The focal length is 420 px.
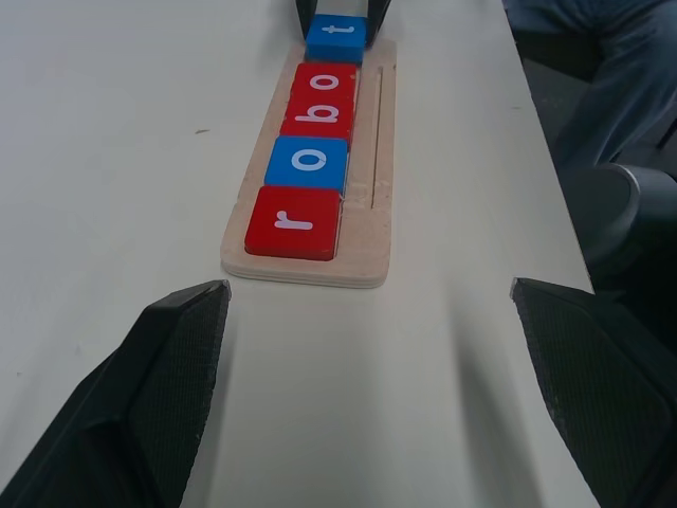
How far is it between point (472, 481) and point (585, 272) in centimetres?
8.8

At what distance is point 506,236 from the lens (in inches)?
6.38

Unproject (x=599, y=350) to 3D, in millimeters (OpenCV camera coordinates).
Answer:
(44, 16, 70)

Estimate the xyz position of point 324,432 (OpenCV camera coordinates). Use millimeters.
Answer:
(-4, 49, 115)

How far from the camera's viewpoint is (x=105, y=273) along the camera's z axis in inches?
5.85

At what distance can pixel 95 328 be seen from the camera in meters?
0.134

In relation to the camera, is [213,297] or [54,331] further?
[54,331]

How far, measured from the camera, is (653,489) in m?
0.061

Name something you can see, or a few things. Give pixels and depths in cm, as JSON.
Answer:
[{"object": "wooden tray", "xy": [372, 227], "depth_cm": 14.9}]

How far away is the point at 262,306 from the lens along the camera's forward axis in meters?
0.138

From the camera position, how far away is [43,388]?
12.1cm

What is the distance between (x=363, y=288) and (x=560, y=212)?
9.2cm

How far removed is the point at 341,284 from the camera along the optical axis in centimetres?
14.1

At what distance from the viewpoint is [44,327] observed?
0.134 m

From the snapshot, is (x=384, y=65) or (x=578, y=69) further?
(x=578, y=69)

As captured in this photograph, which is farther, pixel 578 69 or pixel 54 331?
pixel 578 69

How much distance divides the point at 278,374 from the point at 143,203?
95 mm
